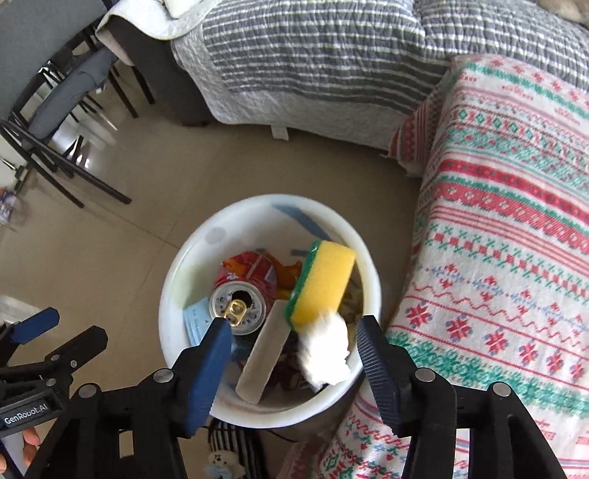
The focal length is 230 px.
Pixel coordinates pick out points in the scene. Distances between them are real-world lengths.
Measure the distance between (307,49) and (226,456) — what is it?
2.300 ft

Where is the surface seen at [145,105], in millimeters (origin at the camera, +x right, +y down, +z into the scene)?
(-763, -713, 1048)

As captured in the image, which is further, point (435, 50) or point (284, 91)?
point (284, 91)

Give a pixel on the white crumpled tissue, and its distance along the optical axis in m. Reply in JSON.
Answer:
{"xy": [323, 349], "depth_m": 0.138}

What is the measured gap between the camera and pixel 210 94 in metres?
0.545

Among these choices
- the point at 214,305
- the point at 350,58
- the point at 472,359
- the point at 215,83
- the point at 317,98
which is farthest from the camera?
the point at 215,83

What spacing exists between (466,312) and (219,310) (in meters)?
0.180

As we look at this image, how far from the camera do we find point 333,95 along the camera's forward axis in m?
0.420

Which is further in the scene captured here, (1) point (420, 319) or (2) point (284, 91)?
(2) point (284, 91)

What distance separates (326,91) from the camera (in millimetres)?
419

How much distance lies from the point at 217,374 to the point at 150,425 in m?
0.038

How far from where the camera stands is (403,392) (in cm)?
6.4

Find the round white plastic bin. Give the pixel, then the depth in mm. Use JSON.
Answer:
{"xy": [271, 313], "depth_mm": 210}

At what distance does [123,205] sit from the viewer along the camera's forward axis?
74.1cm

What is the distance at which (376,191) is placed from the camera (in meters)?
0.529

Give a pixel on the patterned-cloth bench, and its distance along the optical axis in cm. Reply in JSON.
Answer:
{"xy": [497, 258], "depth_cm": 13.8}

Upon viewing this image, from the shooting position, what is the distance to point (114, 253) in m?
0.664

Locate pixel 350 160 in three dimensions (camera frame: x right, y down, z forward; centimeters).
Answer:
(12.7, -19.5, 57.5)

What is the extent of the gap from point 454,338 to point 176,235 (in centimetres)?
63.9

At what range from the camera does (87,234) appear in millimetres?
738
